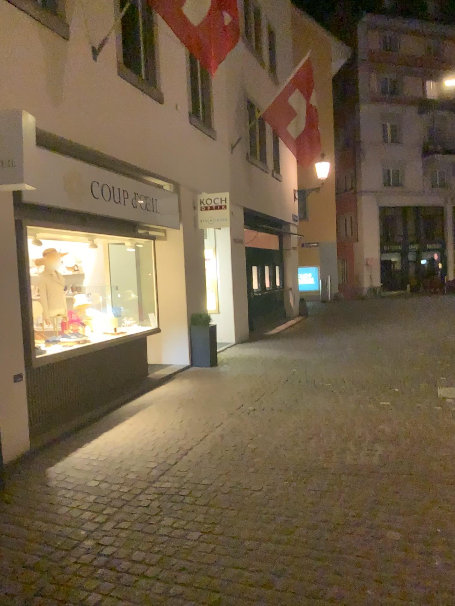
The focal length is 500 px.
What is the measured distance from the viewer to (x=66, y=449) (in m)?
4.64

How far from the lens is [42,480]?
4.04 m

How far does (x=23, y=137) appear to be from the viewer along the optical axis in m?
3.99

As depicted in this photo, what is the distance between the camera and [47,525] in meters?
3.39

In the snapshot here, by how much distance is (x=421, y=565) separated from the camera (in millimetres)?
2602

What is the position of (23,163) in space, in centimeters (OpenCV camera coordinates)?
(-161, -106, 400)

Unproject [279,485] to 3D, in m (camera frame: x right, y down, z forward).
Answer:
(0.39, 1.39, 3.70)

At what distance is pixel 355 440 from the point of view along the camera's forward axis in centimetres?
446

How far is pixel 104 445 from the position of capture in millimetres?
4758

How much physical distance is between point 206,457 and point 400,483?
1.63 meters

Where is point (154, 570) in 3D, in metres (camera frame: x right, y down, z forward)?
(-0.40, 1.53, 2.80)

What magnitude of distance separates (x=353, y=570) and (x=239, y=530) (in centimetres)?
77

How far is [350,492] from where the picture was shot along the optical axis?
3490mm

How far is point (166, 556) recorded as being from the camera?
9.60 ft

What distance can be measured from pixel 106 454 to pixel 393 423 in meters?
2.69
